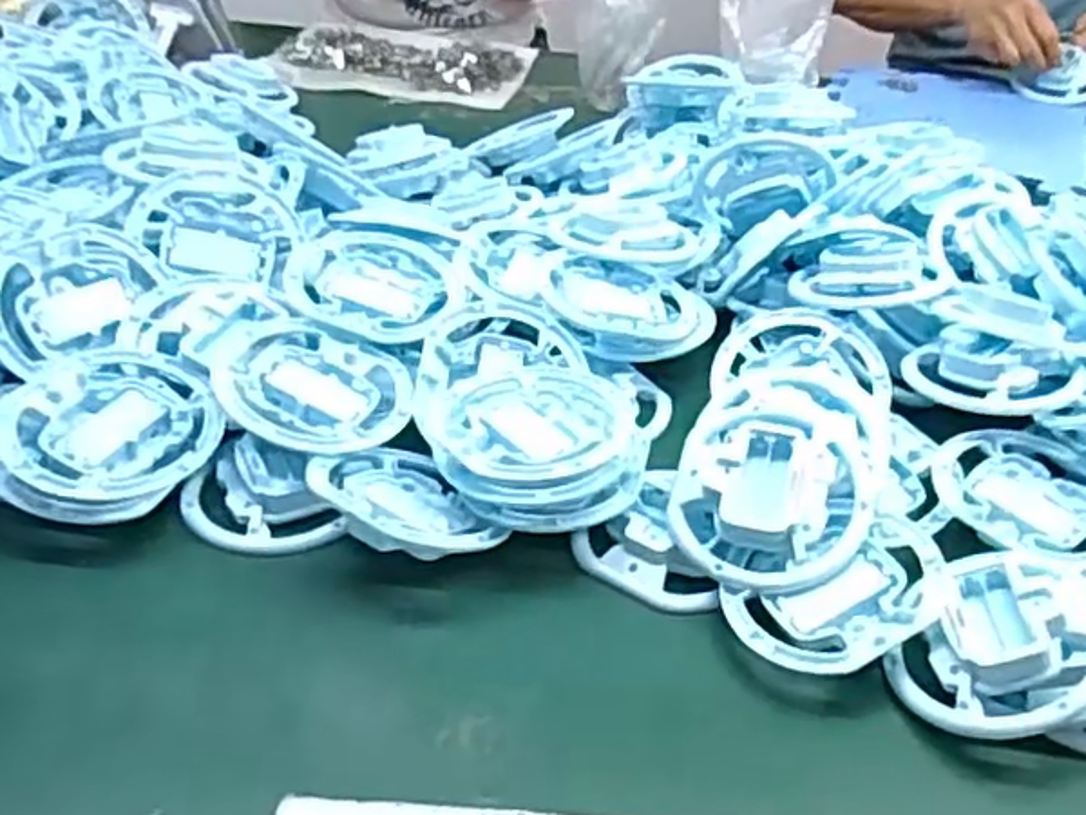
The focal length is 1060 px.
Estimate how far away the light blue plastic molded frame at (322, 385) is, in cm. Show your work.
Edge pixels: (211, 347), (405, 427)
True size: about 11.6 cm
Size in pixels = sqrt((405 - 211)^2 + (427 - 347)^2) = 210 px
Distance from the camera = focal length * true size / size in pixels = 1060 * 11.6 / 210 = 58.6 cm
